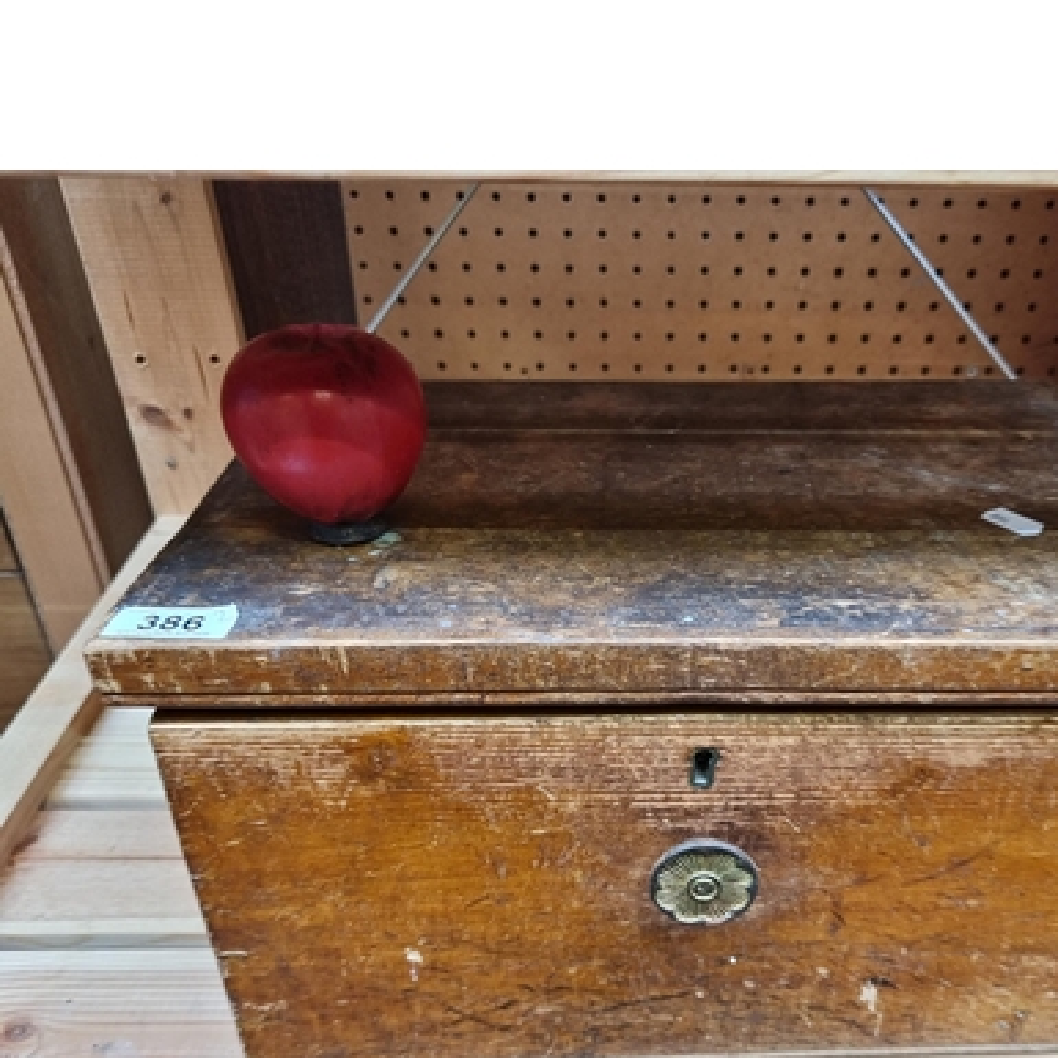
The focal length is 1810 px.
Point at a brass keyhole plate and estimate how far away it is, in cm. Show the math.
Pixel: (704, 883)
Edges: (649, 886), (757, 880)
Size in pixels = √((757 - 649)² + (886 - 880)²) = 108 px
Physical size ≈ 4.1 cm
Distance = focal length · physical size / size in pixels = 1810 · 4.1 / 108 = 68.7 cm
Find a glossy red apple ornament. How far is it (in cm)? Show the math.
Pixel: (325, 424)
Edges: (267, 333), (380, 531)
Size in pixels = √((380 - 267)² + (531 - 333)²) = 228 px
Physical size ≈ 8.3 cm
Distance = focal length · physical size / size in pixels = 1810 · 8.3 / 228 = 65.9 cm
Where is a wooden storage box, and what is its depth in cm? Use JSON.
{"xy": [691, 729], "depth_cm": 66.2}
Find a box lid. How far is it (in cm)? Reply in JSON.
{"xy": [707, 564], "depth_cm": 69.0}
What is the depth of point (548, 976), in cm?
71.7
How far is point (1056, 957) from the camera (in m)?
0.724
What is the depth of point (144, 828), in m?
0.849
